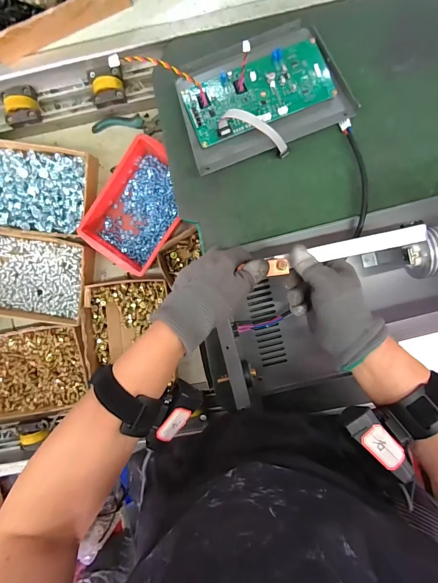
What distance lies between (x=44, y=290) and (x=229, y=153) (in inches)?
16.44

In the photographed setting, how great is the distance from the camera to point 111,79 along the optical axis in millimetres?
497

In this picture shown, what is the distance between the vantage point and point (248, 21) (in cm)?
45.8

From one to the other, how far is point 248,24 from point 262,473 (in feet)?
1.898

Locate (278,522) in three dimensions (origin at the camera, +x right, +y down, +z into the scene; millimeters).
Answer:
(35, 135, 182)

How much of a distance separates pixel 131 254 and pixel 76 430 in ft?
1.196

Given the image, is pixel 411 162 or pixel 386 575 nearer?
pixel 386 575

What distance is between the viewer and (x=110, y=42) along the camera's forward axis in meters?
0.472

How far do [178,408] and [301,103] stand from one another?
0.424m

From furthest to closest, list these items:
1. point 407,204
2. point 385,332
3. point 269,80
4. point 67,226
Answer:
point 67,226, point 407,204, point 269,80, point 385,332

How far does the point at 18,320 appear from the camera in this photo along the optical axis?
607mm

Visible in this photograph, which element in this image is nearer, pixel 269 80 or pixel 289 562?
pixel 289 562

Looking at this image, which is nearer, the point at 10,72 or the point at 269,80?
the point at 269,80

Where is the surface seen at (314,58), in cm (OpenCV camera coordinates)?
(13.2, -32.1, 42.8)

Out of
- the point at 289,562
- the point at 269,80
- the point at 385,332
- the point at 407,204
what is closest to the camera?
the point at 289,562

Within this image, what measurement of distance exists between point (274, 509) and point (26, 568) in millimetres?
173

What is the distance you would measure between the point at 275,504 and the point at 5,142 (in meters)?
0.669

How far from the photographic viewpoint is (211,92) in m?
0.433

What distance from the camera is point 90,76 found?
0.498m

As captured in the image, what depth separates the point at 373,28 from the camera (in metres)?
0.448

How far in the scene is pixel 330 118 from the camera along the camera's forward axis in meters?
0.443

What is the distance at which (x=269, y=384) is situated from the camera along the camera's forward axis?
49.0cm

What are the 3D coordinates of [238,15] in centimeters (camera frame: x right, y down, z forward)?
(2.8, -40.8, 45.9)
